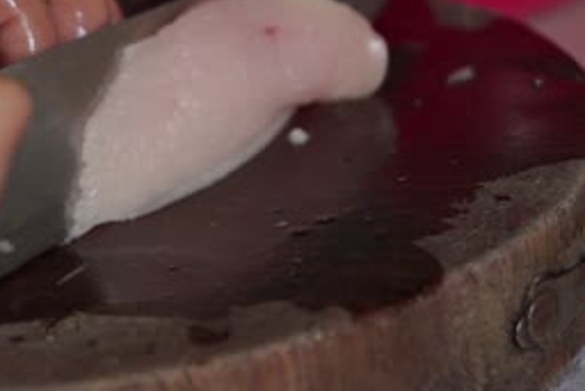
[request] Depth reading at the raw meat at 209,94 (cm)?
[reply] 84.1 cm.
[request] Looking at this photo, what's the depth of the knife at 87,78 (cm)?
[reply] 81.3 cm.
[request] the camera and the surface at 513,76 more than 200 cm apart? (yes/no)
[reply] No.
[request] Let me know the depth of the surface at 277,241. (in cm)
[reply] 78.6 cm.
